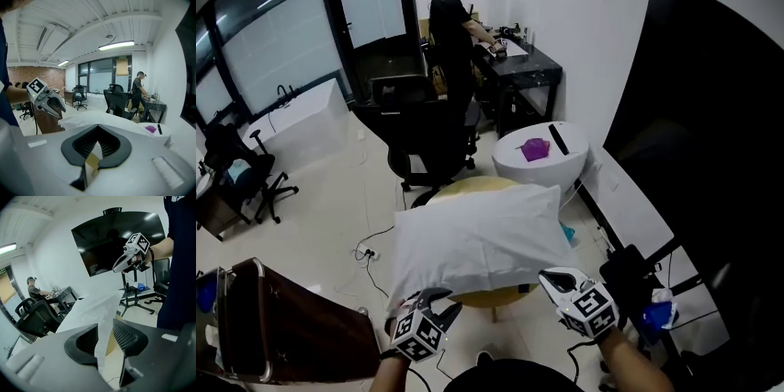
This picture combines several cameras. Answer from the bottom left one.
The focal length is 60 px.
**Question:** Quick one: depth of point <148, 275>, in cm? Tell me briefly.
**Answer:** Point <148, 275> is at a depth of 92.5 cm.

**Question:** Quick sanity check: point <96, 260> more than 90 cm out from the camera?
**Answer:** no

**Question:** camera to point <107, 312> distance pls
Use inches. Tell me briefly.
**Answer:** Seen from the camera, point <107, 312> lies at a depth of 13.2 in.

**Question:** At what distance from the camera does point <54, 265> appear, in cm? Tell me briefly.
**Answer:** The camera is separated from point <54, 265> by 127.6 cm.

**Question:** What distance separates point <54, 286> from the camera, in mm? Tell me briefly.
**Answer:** Seen from the camera, point <54, 286> lies at a depth of 1679 mm.

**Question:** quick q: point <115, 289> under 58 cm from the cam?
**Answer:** no

